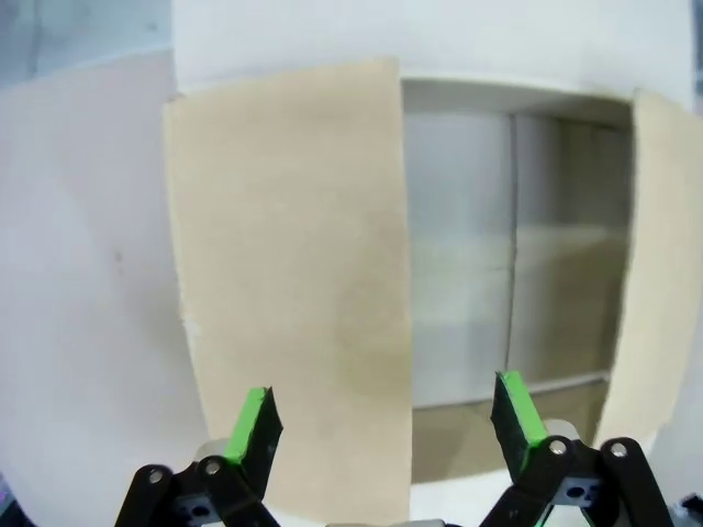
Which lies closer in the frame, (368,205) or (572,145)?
(368,205)

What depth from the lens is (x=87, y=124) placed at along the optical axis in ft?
0.895

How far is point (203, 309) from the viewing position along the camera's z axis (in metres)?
0.201

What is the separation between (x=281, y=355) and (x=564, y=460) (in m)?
0.138

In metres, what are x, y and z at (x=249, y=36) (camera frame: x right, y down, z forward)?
(-0.053, -0.121, 0.178)

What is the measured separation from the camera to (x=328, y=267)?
0.564 ft

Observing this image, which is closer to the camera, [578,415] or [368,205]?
[368,205]

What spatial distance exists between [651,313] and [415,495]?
7.68 inches

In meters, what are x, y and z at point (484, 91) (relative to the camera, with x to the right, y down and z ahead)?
(0.081, -0.108, 0.215)

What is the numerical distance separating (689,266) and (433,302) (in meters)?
0.203

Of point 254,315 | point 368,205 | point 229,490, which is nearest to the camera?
point 229,490

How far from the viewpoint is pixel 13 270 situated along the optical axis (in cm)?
29.5

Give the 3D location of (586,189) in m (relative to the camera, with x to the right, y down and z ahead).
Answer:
(0.205, -0.070, 0.302)

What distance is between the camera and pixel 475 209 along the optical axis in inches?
11.93

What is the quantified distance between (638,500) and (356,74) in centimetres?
17.2

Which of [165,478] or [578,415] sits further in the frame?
[578,415]

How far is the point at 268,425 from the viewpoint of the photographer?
12.7 centimetres

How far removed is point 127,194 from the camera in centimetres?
28.9

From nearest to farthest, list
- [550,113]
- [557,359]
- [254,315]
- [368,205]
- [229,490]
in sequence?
[229,490] < [368,205] < [254,315] < [550,113] < [557,359]

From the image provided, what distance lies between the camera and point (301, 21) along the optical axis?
0.577ft

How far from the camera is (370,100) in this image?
15.1cm

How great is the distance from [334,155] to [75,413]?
1.277ft
